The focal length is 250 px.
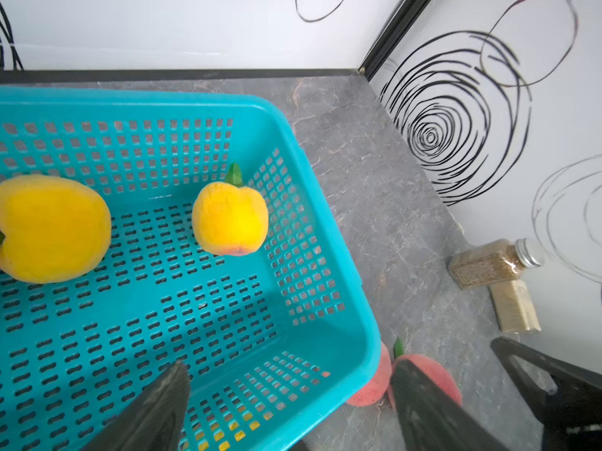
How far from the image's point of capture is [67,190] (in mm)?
183

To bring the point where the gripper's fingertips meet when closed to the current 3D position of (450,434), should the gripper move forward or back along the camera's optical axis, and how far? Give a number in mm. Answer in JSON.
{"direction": "back", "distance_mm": 31}

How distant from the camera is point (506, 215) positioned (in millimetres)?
516

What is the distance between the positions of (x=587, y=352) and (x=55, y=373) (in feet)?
2.56

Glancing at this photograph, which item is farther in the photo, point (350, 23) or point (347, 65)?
point (347, 65)

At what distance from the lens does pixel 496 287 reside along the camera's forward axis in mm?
481

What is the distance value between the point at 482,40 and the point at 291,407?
617 millimetres

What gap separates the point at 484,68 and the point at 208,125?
0.52m

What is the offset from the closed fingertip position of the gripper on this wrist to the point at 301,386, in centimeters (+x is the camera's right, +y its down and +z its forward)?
(0.4, 6.4, 9.8)

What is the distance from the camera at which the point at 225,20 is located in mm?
367

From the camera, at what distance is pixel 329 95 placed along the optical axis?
498mm

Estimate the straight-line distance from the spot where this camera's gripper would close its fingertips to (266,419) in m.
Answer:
0.11

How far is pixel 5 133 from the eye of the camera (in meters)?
0.17

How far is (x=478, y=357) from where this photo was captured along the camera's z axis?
415mm

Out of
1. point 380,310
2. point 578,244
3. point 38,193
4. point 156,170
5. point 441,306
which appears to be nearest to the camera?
point 38,193

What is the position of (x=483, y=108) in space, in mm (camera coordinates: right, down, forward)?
(343, -208, 495)

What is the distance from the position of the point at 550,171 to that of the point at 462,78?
21.8cm

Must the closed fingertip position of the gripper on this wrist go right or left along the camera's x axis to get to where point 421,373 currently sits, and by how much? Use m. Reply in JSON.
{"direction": "right", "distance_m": 0.044}

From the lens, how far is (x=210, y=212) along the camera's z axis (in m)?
0.23

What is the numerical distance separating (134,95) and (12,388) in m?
0.23

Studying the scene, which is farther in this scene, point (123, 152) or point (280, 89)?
point (280, 89)

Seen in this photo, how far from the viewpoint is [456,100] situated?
523mm

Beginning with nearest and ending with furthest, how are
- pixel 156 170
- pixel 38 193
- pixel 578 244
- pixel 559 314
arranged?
pixel 38 193 → pixel 156 170 → pixel 578 244 → pixel 559 314

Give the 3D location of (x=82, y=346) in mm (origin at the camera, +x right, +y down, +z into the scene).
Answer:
(-183, 95, 202)

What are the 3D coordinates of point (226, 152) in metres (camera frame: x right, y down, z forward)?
(-0.084, -0.075, 0.278)

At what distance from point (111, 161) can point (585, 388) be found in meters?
0.41

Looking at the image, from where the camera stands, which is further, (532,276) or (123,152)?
(532,276)
